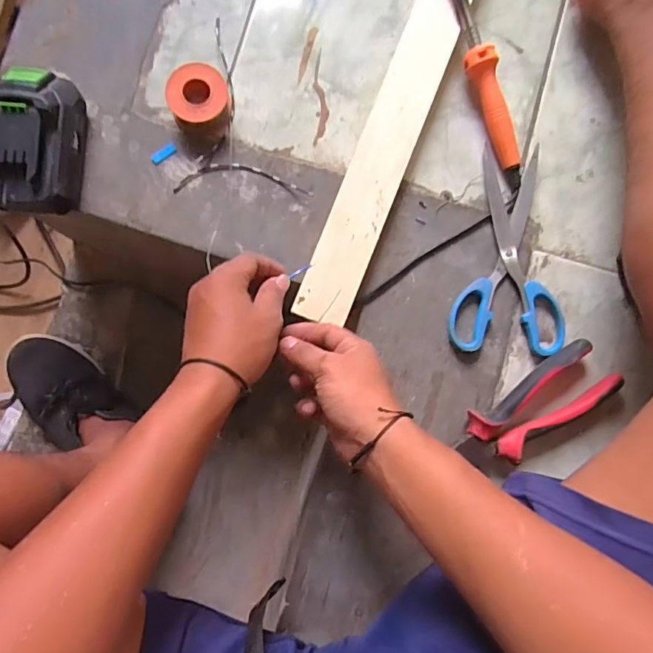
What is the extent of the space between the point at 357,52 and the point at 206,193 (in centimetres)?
20.9

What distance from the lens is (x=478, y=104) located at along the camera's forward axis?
19.63 inches

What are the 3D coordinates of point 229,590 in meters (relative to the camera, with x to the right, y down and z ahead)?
(-0.129, 0.349, 0.679)

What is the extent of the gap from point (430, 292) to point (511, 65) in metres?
0.243

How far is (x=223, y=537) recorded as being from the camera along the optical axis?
2.247 feet

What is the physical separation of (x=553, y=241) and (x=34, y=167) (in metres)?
0.484

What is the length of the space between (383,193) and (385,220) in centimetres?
2.5

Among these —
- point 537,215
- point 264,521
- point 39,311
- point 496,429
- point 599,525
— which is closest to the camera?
point 599,525

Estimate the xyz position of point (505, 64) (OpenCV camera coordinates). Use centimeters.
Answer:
(17.8, -26.1, 51.1)

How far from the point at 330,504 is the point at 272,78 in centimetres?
41.3

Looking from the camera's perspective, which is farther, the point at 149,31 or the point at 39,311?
the point at 39,311

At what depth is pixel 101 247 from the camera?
705 millimetres

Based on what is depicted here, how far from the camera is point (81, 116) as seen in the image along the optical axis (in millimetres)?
487

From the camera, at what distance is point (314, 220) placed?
1.617ft

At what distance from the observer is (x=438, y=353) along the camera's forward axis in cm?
48.4

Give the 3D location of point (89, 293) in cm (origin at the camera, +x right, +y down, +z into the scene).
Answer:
(-32.9, -4.6, 71.2)

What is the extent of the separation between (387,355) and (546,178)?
23.5cm

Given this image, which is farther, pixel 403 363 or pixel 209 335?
pixel 403 363

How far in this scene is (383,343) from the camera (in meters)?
0.483

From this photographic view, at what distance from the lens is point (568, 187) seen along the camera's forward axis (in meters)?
0.507

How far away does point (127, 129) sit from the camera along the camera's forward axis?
496 mm

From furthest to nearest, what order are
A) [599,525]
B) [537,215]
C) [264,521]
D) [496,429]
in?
[264,521]
[537,215]
[496,429]
[599,525]

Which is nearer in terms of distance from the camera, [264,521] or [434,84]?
[434,84]
